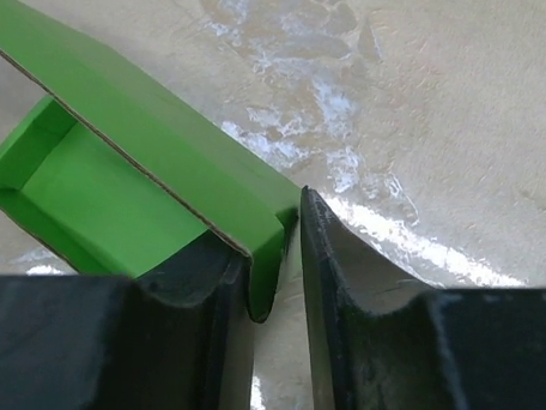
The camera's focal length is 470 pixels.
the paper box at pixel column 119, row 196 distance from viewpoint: 214 mm.
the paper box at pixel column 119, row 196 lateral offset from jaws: Left 73 mm.
